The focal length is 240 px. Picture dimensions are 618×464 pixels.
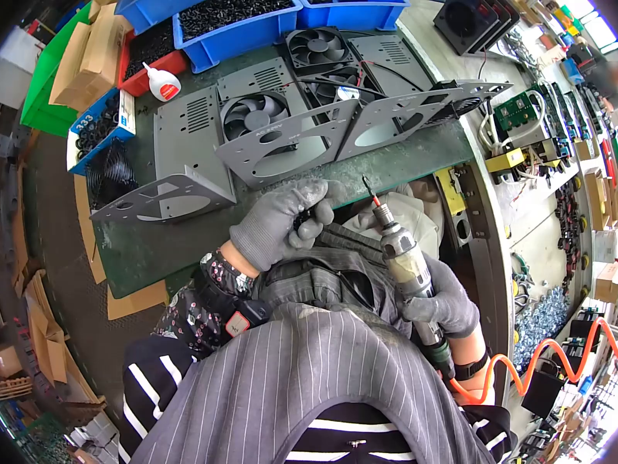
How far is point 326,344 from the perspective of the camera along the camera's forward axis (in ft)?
0.631

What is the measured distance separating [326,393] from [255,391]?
6.2cm

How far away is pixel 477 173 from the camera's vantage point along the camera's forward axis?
347 millimetres

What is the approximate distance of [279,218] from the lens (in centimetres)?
24.3

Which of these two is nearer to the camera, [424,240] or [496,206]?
[496,206]

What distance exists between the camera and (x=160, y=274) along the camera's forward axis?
12.38 inches

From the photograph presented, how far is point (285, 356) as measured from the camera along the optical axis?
0.637 ft

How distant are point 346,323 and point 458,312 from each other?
5.02 inches

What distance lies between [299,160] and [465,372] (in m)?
0.395

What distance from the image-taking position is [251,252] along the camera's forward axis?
0.805 feet

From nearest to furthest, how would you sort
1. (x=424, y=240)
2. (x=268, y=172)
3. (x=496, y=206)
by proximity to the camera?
(x=268, y=172)
(x=496, y=206)
(x=424, y=240)

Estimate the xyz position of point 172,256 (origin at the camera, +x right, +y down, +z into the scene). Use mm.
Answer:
(-206, 35, 314)

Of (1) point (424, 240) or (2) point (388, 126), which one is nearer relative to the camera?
(2) point (388, 126)

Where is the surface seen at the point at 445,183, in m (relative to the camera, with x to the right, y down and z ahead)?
(0.270, -0.098, 0.407)

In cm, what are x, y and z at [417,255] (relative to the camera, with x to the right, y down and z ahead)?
(11.5, 2.4, 23.4)

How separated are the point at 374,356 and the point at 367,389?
0.033 metres

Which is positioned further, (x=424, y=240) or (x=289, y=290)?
(x=424, y=240)

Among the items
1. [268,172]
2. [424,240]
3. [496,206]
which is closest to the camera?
[268,172]

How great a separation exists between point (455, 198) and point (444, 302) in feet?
0.936

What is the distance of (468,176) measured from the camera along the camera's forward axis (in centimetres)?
37.6

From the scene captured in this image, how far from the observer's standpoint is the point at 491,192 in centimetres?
33.9

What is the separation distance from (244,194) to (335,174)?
12.7 centimetres

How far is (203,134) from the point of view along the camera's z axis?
0.303m
